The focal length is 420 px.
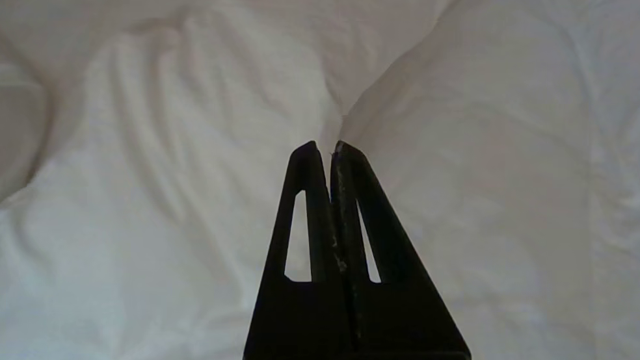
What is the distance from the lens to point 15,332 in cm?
45.4

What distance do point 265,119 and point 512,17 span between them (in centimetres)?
42.2

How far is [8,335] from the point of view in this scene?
17.80 inches

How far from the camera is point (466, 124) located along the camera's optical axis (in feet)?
1.813

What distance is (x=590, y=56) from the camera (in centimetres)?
50.4

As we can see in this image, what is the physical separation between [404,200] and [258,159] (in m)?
0.206

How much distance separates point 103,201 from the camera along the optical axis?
1.476 ft

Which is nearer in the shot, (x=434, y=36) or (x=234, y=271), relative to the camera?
(x=234, y=271)

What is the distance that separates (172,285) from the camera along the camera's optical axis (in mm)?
451

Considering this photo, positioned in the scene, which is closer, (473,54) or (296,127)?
(296,127)

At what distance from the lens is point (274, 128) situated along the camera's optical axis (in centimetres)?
40.0

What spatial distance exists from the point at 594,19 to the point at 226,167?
463 millimetres

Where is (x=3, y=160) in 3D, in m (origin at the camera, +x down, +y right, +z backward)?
(-0.029, -0.489, -0.622)

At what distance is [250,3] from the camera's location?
456mm

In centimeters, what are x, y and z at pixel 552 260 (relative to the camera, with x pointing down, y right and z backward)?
(8.3, 23.8, -44.3)

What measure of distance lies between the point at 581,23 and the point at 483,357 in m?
0.412

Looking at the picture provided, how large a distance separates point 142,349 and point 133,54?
336mm

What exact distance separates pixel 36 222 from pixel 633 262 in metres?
0.630

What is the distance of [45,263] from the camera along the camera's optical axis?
0.471 m

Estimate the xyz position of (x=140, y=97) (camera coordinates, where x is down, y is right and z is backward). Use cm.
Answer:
(-9.3, -20.2, -46.2)
